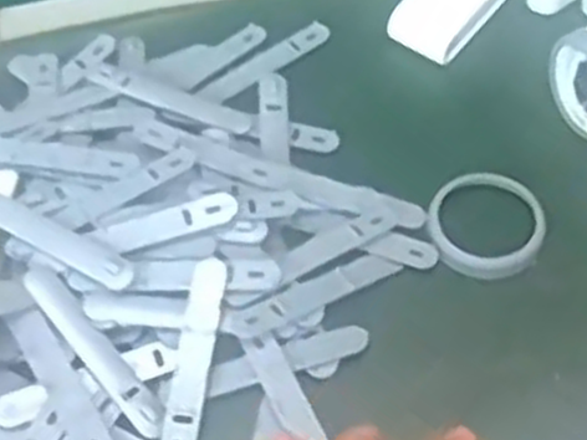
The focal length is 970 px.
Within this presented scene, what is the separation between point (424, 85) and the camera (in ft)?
1.786

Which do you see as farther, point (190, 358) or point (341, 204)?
point (341, 204)

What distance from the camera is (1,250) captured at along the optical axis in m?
0.462

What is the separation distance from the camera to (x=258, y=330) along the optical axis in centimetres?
43.9

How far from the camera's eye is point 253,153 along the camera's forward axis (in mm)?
505

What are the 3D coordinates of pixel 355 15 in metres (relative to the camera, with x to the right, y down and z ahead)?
(0.037, -0.120, 0.568)

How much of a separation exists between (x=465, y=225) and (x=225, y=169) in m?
0.122

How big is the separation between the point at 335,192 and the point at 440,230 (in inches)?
2.20

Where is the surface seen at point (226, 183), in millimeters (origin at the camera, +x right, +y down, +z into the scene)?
(-32, -18, 482)

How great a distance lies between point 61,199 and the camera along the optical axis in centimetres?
47.7

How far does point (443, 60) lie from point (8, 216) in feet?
0.802

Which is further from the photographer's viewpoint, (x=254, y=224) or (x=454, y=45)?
(x=454, y=45)

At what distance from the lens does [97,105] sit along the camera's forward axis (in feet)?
1.721

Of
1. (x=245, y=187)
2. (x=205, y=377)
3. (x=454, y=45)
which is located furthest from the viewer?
(x=454, y=45)

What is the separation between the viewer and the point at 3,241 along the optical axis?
1.517 feet

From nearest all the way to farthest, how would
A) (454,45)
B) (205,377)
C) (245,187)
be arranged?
(205,377), (245,187), (454,45)

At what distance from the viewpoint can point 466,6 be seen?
1.837ft

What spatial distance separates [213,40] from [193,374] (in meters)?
0.220

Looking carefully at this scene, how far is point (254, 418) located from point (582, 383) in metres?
0.155

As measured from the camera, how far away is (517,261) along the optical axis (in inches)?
18.33

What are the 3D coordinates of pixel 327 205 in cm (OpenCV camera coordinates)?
(1.7, -0.7, 48.4)

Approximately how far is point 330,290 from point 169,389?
0.085 meters

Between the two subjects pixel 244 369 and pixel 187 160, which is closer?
pixel 244 369
